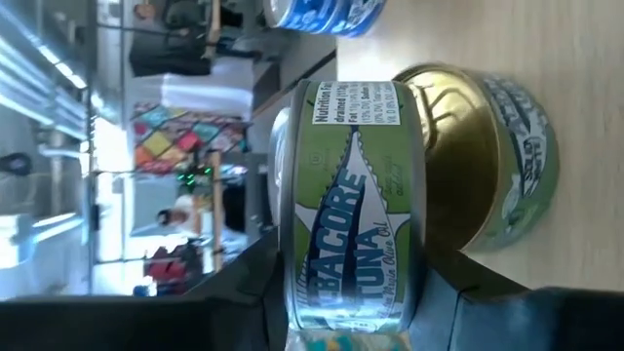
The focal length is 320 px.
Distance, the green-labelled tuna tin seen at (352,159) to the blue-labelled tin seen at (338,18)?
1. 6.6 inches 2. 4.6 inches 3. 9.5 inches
1. 6.6 inches

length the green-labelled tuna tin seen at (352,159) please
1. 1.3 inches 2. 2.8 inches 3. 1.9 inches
2. 2.8 inches

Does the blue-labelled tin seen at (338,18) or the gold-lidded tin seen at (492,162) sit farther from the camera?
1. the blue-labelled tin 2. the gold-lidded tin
1. the blue-labelled tin

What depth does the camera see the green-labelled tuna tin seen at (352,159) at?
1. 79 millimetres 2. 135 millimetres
1. 79 millimetres

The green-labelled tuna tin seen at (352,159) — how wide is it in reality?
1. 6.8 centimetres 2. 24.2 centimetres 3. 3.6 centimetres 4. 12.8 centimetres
3. 3.6 centimetres

